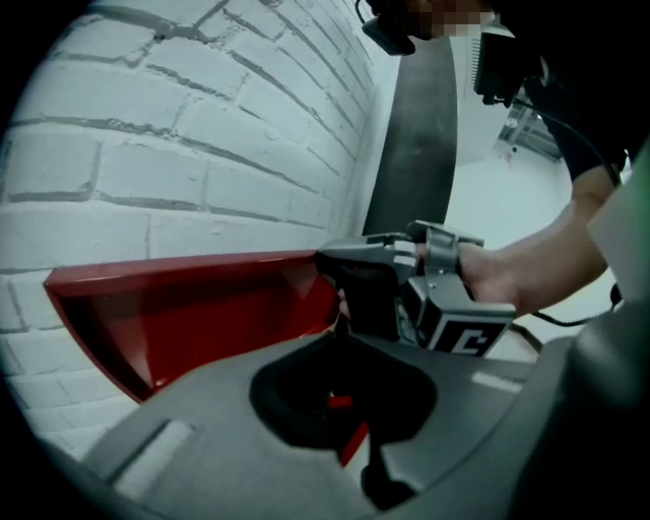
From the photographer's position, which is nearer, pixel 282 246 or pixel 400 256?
pixel 400 256

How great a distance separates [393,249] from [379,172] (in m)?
0.342

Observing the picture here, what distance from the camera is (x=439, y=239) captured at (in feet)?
0.390

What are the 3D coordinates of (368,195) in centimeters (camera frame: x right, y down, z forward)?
(10.9, -17.4, 39.3)

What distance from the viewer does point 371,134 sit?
33.6cm

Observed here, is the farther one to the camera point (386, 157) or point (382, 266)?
point (386, 157)

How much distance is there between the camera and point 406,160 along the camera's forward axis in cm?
33.8

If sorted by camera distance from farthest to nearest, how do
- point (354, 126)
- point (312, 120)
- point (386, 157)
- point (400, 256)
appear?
point (386, 157)
point (354, 126)
point (312, 120)
point (400, 256)

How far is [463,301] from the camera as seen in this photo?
7.7 centimetres

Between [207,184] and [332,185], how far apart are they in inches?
9.27

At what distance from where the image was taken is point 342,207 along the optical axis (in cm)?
36.3

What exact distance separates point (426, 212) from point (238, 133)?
0.395 m

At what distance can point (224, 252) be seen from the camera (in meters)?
0.175

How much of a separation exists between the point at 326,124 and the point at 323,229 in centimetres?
21.0

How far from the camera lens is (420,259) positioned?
0.137 metres

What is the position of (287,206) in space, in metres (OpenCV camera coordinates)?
(-0.064, -0.084, 0.235)

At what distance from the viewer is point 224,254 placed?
0.164 metres
